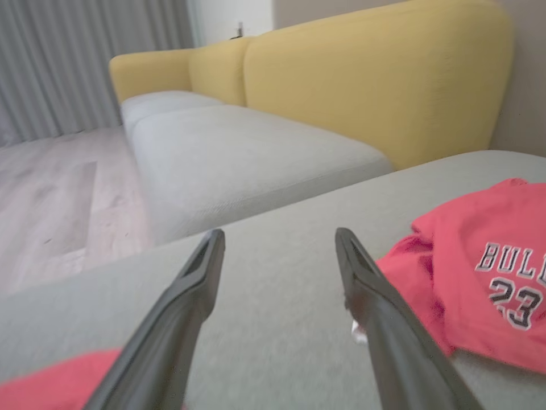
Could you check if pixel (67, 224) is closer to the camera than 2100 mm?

Yes.

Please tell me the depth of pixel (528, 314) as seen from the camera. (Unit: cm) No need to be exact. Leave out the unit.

17

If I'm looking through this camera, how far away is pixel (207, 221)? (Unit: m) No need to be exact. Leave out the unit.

0.50

